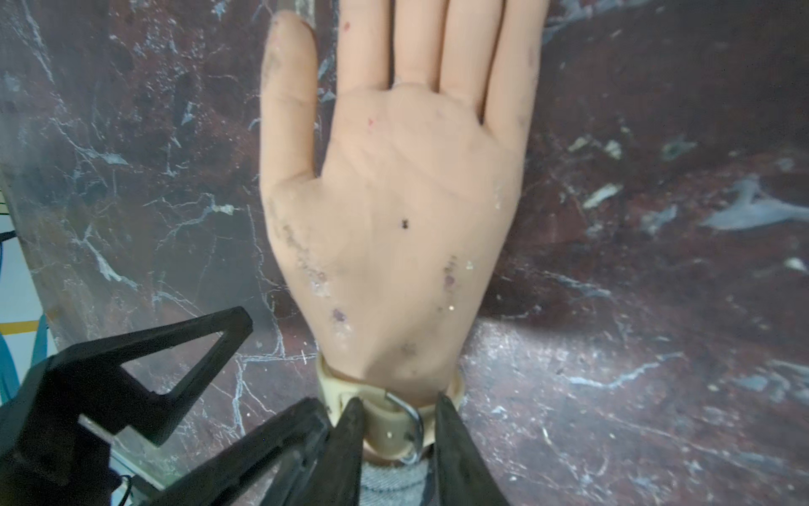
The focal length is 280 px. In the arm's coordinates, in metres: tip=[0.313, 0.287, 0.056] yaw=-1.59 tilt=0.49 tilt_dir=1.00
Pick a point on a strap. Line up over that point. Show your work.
Strap: pixel (389, 422)
Going straight down, the gripper lands at: (399, 411)
Error right in the picture ≈ -0.002 m
Error up in the picture ≈ -0.002 m
Picture right, in the arm's axes = (cos(yaw), sin(yaw)) = (cos(-1.59), sin(-1.59)) = (-0.019, -1.000)
Picture up, in the arm's axes = (-sin(yaw), cos(yaw)) = (1.000, -0.019)
Move = error right × picture right + error up × picture up = -0.002 × (-0.019, -1.000) + (-0.002) × (1.000, -0.019) = (-0.002, 0.002) m
Target = tip + move = (0.313, 0.287) + (-0.002, 0.002) = (0.311, 0.289) m
Distance to move = √((-0.002)² + 0.002²) = 0.003 m
Lined up already (within 0.02 m)? 0.003 < 0.02, so yes
